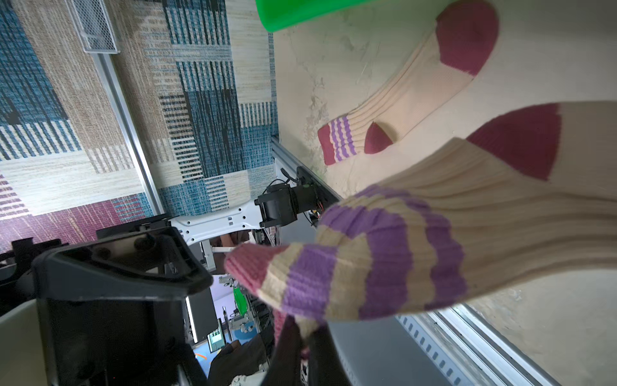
What depth would a depth sensor at the camera report for the spot at pixel [500, 360]?
24.5 centimeters

What depth would a depth sensor at the camera report for the spot at pixel [495, 33]?
18.5 centimeters

What depth would a depth sensor at the camera report for the spot at pixel [468, 326]?
27.0 centimeters

What depth would a depth sensor at the camera report for the spot at pixel [115, 27]?
48.5 centimeters

What depth would a depth sensor at the camera report for the spot at pixel [83, 132]?
53.4 centimeters

What depth would a depth sensor at the camera report for the spot at pixel [90, 230]?
63.9 centimeters

Can you tell how far the spot at pixel [319, 196] is from the camera?
53.5 centimeters

What distance is there between the spot at pixel [83, 132] and the spot at pixel [90, 230]?
27.8 centimeters

